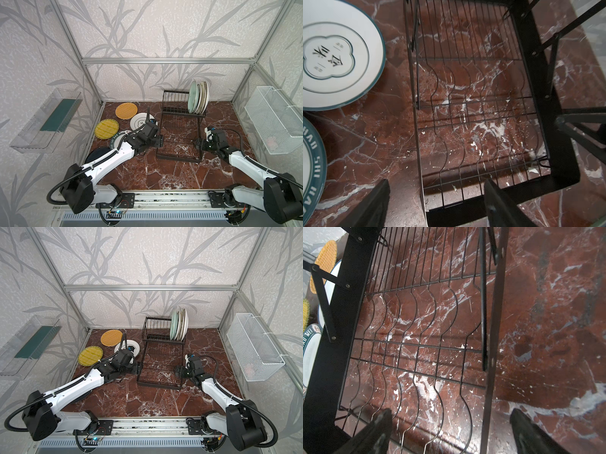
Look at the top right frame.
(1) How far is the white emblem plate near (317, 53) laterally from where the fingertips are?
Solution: left: 21.6 centimeters
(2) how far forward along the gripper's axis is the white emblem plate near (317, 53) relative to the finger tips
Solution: 19.2 centimeters
